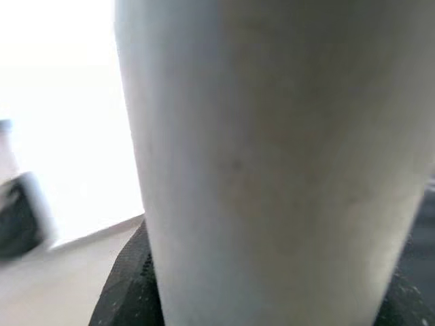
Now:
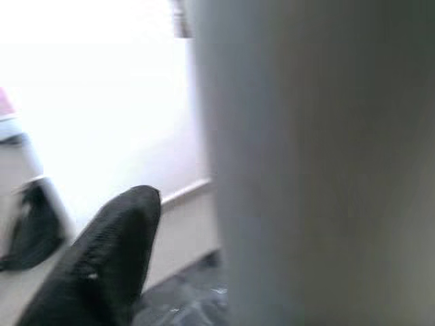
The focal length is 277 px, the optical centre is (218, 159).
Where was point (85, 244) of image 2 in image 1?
on the gripper
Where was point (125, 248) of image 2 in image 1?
on the gripper
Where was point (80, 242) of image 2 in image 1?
on the gripper
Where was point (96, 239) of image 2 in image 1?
on the gripper
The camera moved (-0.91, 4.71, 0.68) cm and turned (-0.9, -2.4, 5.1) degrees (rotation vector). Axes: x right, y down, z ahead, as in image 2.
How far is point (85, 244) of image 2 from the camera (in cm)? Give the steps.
In image 1: it moves with the camera, so can't triangulate
Depth by eye ~ 6.8 cm
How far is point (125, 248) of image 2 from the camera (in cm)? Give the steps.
In image 1: it moves with the camera, so can't triangulate
Depth by eye ~ 7.3 cm
